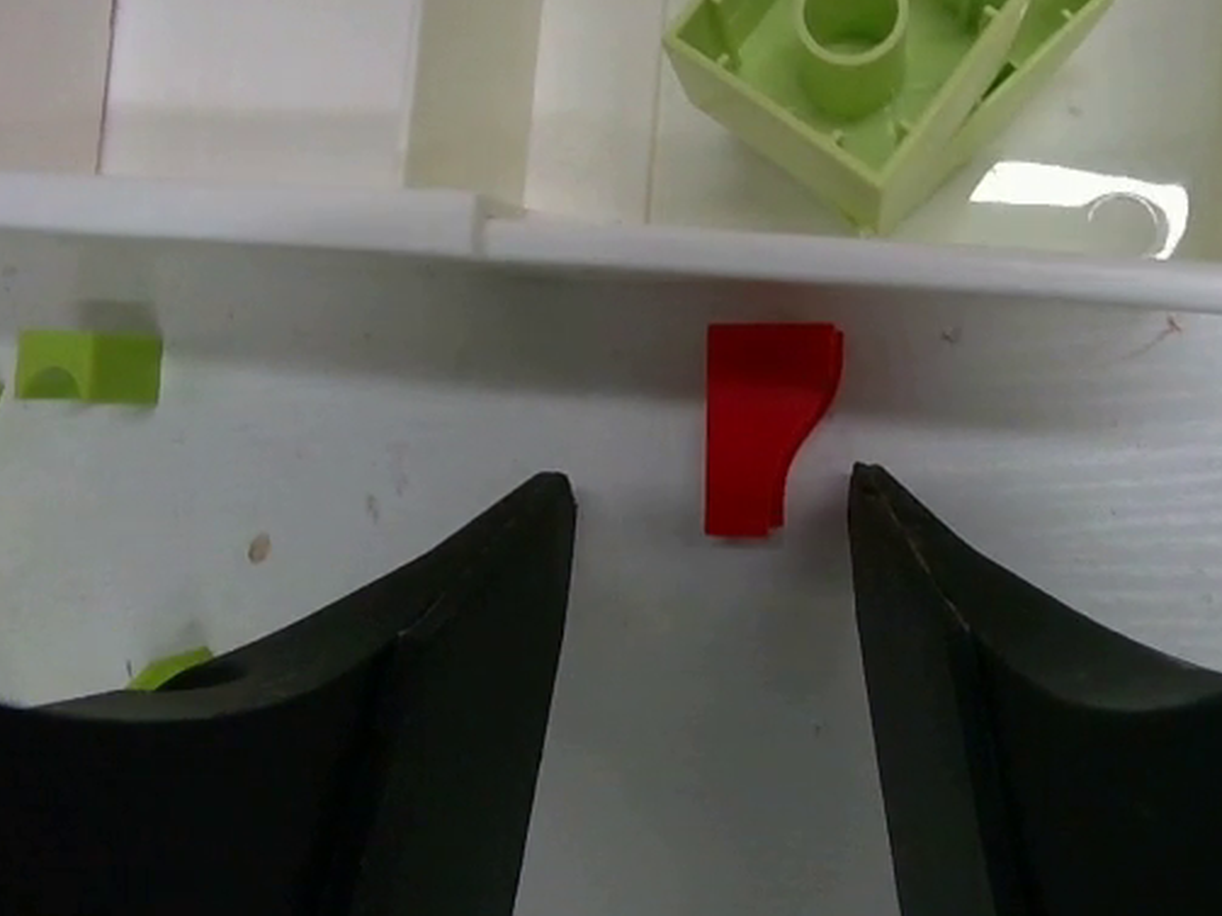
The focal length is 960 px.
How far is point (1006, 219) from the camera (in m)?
0.15
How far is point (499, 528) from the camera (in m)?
0.12
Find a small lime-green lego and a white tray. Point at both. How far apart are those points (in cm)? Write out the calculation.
Small lime-green lego: pixel (61, 365), depth ≈ 16.6 cm
White tray: pixel (278, 8), depth ≈ 17.4 cm
Gap in the image plane ≈ 7.4 cm
Depth gap = 17.4 - 16.6 = 0.8 cm
Distance = sqrt(gap in the image plane^2 + depth gap^2) = sqrt(7.4^2 + 0.8^2) = 7.4 cm
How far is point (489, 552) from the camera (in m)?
0.11
